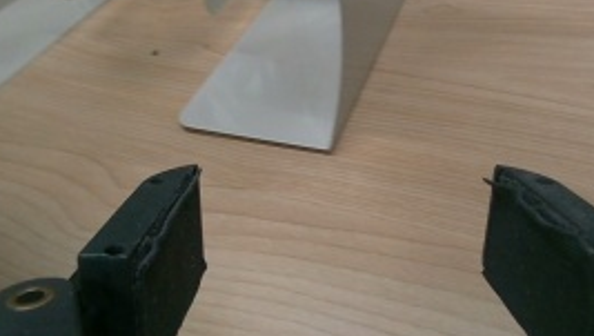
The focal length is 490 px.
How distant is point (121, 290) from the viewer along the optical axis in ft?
0.22

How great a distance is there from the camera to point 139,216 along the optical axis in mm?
79

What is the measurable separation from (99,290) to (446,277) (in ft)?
0.41

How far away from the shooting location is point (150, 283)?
7.1 cm

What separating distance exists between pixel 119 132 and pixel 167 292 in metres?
0.18

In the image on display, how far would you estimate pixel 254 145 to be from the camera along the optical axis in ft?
0.72

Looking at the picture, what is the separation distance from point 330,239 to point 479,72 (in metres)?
0.11

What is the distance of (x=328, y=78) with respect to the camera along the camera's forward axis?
23.7 centimetres

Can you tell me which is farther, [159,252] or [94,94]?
[94,94]

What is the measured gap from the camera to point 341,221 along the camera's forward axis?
184 millimetres

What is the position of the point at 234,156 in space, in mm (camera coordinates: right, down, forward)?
(-28, -5, 217)

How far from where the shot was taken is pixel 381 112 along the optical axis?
0.719 ft

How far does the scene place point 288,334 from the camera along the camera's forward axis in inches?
6.28

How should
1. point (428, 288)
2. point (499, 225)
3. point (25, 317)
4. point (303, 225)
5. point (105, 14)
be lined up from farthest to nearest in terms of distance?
point (105, 14) > point (303, 225) > point (428, 288) > point (499, 225) > point (25, 317)

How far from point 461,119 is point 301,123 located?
0.07m

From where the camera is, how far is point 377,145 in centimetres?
20.6

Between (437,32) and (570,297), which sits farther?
(437,32)

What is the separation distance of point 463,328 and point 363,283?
0.114 feet

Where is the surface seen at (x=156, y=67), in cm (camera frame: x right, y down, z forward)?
(-8.0, -5.8, 27.9)

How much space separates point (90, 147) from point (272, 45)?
0.11 metres

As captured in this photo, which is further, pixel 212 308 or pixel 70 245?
pixel 70 245

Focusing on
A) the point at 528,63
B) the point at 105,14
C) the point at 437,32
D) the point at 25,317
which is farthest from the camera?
the point at 105,14

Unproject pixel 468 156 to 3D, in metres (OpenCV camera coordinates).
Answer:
(0.069, -0.004, 0.193)
